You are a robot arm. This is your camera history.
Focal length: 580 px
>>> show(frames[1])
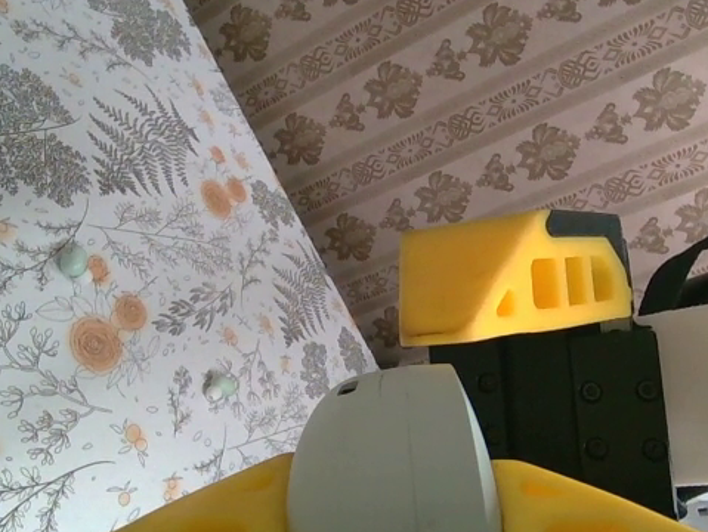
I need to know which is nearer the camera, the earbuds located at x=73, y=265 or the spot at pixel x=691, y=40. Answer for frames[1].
The earbuds located at x=73, y=265.
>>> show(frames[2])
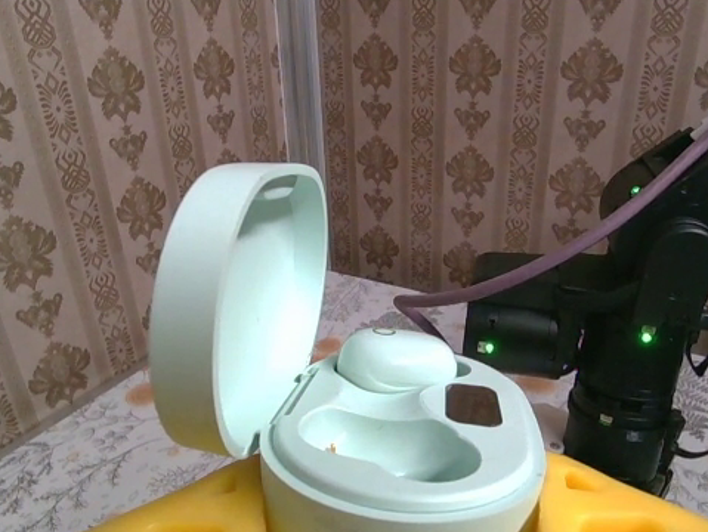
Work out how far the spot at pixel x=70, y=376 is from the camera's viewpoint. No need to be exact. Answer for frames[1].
Roughly 0.37 metres.
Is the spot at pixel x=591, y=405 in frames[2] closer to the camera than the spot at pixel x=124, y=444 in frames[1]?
Yep.
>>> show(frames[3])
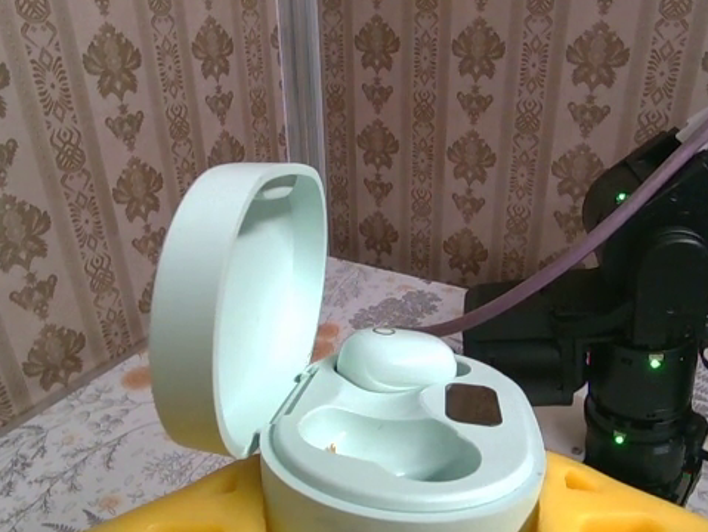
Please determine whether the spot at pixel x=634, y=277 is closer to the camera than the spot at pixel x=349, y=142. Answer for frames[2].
Yep.
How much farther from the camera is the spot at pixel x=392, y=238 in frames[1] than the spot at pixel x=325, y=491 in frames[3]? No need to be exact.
0.68 metres.
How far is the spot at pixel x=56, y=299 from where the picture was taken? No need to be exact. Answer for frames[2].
Roughly 0.60 metres.
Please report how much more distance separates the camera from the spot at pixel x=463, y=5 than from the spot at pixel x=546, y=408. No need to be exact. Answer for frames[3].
Roughly 0.16 metres.
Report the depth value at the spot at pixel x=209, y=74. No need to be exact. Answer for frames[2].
Roughly 0.71 metres.
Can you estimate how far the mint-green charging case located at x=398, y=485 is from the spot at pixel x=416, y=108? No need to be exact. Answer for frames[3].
Roughly 0.74 metres.
